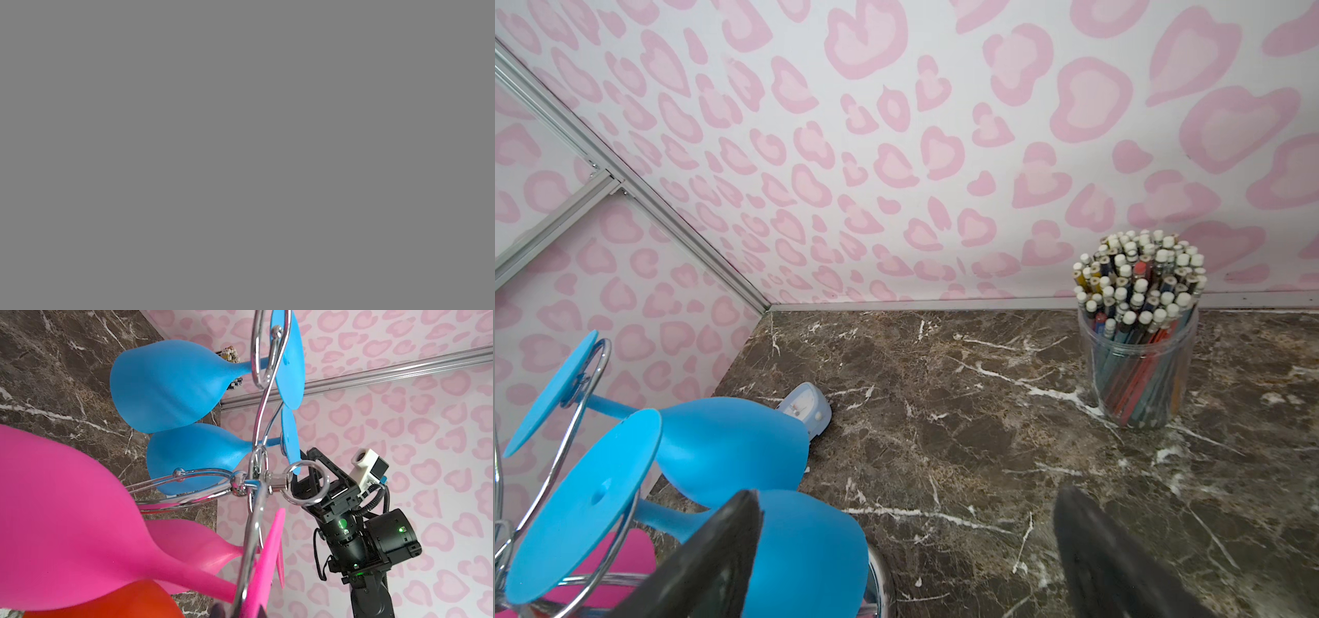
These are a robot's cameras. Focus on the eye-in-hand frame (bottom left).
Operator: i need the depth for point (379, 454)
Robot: 32.4 in
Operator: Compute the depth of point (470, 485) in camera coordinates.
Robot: 28.9 in
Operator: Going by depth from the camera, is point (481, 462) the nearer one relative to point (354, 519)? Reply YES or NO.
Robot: NO
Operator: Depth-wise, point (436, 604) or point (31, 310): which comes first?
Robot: point (31, 310)
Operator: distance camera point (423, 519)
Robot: 29.5 in
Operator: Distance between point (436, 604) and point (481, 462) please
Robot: 14.6 in
